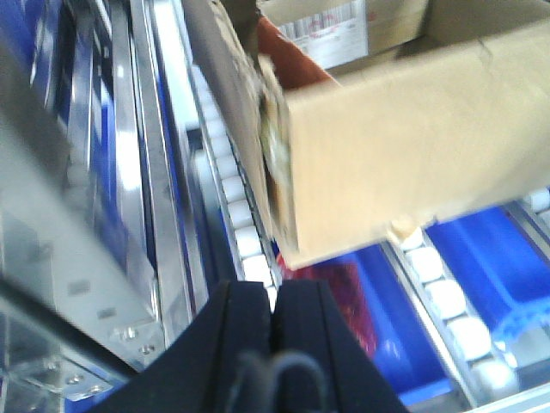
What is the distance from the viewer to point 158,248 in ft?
1.352

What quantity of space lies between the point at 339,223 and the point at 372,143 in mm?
83

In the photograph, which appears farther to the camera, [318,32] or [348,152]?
[318,32]

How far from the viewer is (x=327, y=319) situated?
0.091 meters

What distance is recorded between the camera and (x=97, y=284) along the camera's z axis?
27.6 centimetres

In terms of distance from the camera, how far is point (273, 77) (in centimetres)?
22.3

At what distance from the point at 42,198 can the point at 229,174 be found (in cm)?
33.8

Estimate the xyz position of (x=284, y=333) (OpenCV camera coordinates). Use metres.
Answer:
(0.004, 0.030, 0.087)

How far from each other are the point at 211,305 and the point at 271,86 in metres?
0.152

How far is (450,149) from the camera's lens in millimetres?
281

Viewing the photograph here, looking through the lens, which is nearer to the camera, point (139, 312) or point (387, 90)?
point (387, 90)

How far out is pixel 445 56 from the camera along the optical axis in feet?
0.731

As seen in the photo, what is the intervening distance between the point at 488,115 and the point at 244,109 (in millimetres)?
151

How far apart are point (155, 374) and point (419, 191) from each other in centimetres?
27.6

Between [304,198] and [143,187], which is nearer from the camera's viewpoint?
[304,198]

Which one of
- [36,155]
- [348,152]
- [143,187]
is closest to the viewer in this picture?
[36,155]

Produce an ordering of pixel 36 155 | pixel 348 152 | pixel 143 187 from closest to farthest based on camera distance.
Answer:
pixel 36 155 → pixel 348 152 → pixel 143 187

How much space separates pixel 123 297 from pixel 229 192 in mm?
224

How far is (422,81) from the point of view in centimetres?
23.0

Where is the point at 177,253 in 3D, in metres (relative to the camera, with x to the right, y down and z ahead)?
(-0.086, 0.064, 0.413)

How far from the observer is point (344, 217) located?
309 millimetres

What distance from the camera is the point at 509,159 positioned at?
31.3 cm

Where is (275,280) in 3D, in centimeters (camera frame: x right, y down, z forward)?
(1.0, 9.7, 44.2)
